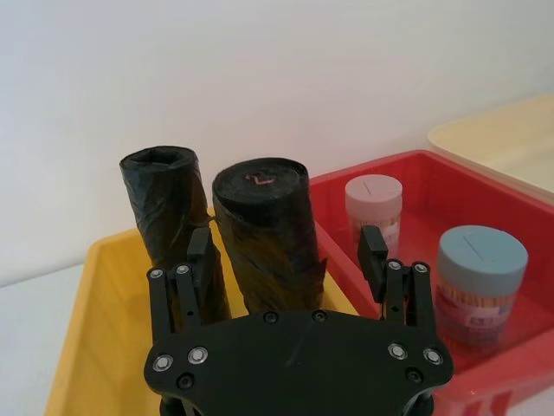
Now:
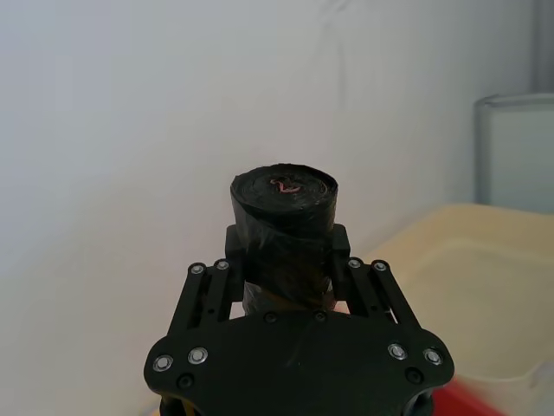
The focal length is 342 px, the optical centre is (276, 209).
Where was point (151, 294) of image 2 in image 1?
[245, 95]
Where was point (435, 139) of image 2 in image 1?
out of view
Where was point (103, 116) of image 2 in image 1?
out of view
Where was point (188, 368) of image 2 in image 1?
on the gripper
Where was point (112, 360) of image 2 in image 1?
[200, 151]
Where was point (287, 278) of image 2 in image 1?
moved
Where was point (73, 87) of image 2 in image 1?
out of view
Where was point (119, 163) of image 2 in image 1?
out of view
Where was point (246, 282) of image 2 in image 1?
moved
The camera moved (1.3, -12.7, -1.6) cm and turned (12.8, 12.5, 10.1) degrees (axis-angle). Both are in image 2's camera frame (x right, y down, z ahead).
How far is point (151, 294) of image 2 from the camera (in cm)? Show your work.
Match in image 1: (245, 95)
Lens distortion: small
With the camera's turn undone = (245, 95) rotated by (-12.8, -12.5, -10.1) degrees = (157, 185)
Parallax in y = 185 − 294 = -109 px
Pixels from centre = 185 − 209 = -24 px
Depth = (focal length × move down − pixels from centre × move ahead) / parallax = (342 × (-12.7) − (-24) × (-1.6)) / (-109) = (-4343.4 − 38.4) / (-109) = -4381.8 / (-109) = 40.2 cm
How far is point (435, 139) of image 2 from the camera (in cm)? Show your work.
Match in image 1: out of view, so can't triangulate
Estimated depth ≈ 72.1 cm
